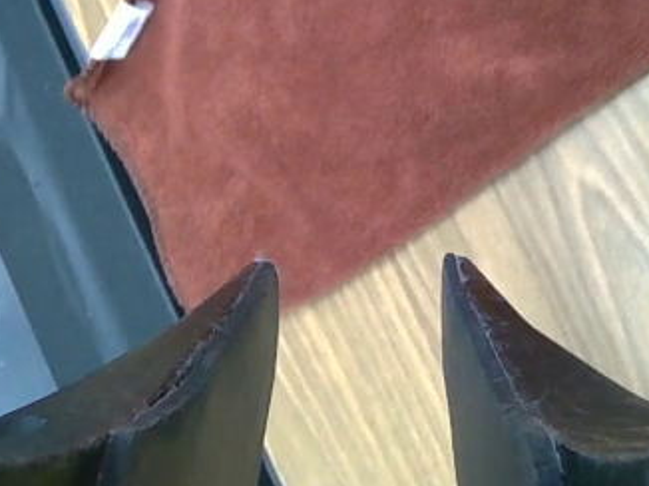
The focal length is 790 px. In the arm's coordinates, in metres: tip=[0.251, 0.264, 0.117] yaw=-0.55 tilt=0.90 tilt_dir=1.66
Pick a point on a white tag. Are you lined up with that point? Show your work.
White tag: at (120, 30)
Going straight down, the gripper lands at: (563, 192)
Error right in the picture ~ -0.188 m
Error up in the picture ~ 0.046 m
Picture right, in the arm's axes = (cos(yaw), sin(yaw)) = (cos(-0.55), sin(-0.55)) = (0.853, -0.523)
Picture up, in the arm's axes = (-sin(yaw), cos(yaw)) = (0.523, 0.853)
Move = error right * picture right + error up * picture up = -0.188 * (0.853, -0.523) + 0.046 * (0.523, 0.853) = (-0.136, 0.138) m
Target = tip + move = (0.251, 0.264) + (-0.136, 0.138) = (0.115, 0.402) m
Distance to move = sqrt((-0.136)**2 + 0.138**2) = 0.194 m
Lined up (within 0.02 m)? 0.194 >= 0.02, so no
